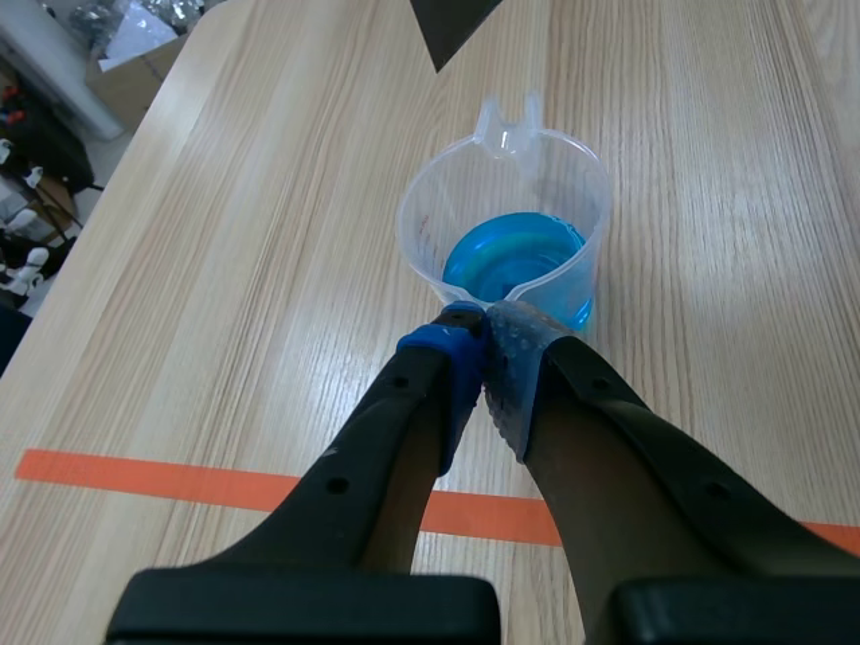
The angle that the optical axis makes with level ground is 56°.
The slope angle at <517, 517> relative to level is 0°.
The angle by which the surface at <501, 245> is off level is 31°.
